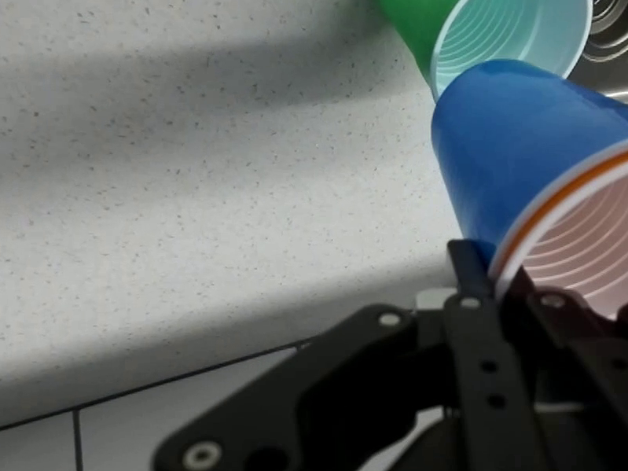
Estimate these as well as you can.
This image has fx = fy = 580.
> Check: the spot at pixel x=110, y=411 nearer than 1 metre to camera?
yes
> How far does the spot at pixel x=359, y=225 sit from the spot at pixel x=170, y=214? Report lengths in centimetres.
approx. 16.2 centimetres
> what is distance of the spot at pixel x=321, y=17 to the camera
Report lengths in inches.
approx. 14.1 inches
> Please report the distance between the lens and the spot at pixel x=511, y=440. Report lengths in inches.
approx. 3.0 inches
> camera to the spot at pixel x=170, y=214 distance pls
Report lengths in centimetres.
approx. 44.1 centimetres
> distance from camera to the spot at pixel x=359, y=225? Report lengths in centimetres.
approx. 51.1 centimetres
